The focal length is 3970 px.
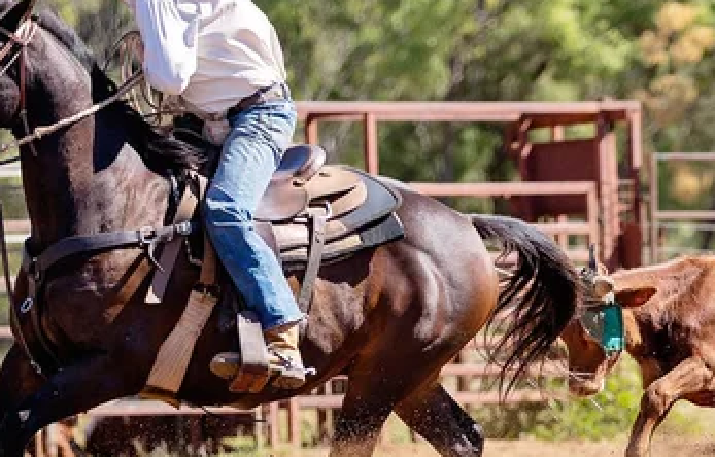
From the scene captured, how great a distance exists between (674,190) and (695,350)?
3541cm

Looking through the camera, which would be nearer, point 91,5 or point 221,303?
point 221,303

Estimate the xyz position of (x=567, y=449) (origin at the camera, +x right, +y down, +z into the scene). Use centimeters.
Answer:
(145, 153, 2741)

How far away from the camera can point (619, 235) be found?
1159 inches

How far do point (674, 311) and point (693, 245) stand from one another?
126ft

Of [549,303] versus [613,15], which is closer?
[549,303]

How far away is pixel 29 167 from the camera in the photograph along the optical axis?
47.9 ft

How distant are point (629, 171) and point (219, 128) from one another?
14811mm

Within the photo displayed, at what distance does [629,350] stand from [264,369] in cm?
432

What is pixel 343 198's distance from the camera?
15.5 metres

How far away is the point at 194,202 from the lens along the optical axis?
14797mm

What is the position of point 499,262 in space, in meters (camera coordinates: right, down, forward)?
(0.62, 0.15, 17.24)

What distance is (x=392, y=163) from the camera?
48518 millimetres

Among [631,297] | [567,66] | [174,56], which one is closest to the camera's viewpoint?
[174,56]

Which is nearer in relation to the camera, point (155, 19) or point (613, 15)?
point (155, 19)

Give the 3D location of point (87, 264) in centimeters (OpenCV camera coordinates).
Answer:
(-97, 13, 1435)

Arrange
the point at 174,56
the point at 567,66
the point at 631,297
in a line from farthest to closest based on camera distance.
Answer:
the point at 567,66 → the point at 631,297 → the point at 174,56

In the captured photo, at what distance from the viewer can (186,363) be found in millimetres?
14618

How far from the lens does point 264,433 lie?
27.8m

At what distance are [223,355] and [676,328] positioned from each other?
4280 millimetres

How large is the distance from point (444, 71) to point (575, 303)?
2713 centimetres

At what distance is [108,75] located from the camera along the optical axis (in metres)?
15.3

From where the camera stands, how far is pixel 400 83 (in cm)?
4484
